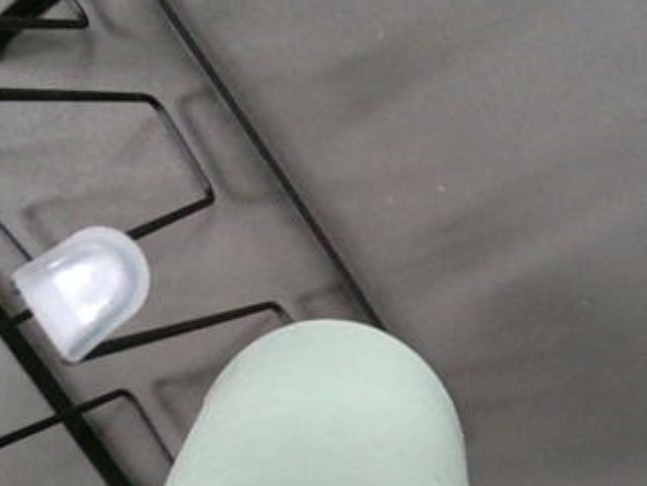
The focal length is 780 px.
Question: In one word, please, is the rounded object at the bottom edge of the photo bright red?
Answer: No.

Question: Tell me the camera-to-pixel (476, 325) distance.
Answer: Roughly 11.5 in from the viewpoint.

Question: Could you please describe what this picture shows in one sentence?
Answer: A black wire rack with a translucent whitish cap on it lies over a plain grey surface, with a smooth, rounded pale green object at the bottom edge.

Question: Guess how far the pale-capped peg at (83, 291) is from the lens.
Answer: Roughly 5.9 in.

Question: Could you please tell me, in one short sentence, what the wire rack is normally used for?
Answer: It is normally used to hold or organise items.

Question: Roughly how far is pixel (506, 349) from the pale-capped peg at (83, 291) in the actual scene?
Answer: ~7.4 in

